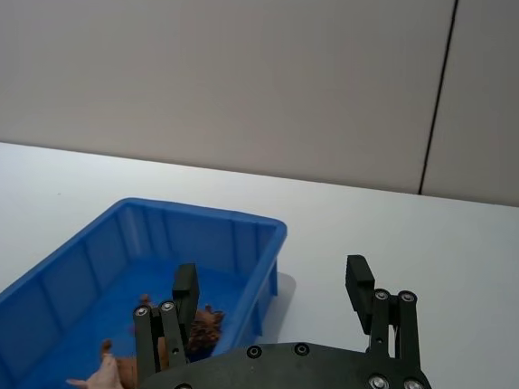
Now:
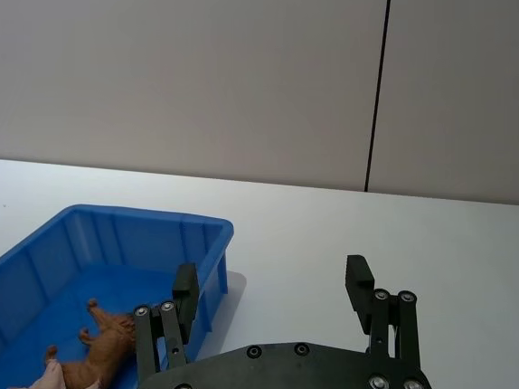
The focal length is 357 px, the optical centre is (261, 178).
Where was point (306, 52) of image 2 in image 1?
[364, 46]
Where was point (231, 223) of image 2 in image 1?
[284, 224]
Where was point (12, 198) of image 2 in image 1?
[65, 188]
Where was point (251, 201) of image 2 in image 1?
[299, 199]
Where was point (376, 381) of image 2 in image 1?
on the gripper
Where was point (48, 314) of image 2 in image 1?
[101, 305]
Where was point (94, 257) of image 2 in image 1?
[144, 250]
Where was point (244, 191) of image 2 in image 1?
[291, 189]
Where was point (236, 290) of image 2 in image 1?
[286, 293]
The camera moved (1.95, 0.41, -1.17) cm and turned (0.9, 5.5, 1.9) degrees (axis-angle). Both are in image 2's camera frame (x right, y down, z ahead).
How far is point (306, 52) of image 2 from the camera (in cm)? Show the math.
Match in image 1: (364, 46)
Lens distortion: small
Without the rotation = (364, 46) rotated by (-0.9, -5.5, -1.9) degrees = (323, 52)
Disparity in x = 323 - 306 = 17 px
Pixels from centre = 323 - 261 = 62 px
Depth = (focal length × move right - pixels from centre × move ahead) / disparity = (357 × 1.95 - 62 × (-1.17)) / 17 = (696.15 - (-72.54)) / 17 = 768.69 / 17 = 45.2 cm
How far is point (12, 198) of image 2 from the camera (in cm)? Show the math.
Match in image 1: (65, 188)
Lens distortion: small
Without the rotation = (65, 188) rotated by (-0.9, -5.5, -1.9) degrees = (18, 202)
Disparity in x = 18 - 12 = 6 px, too small to triangulate
Estimated depth ≈ 51.4 cm
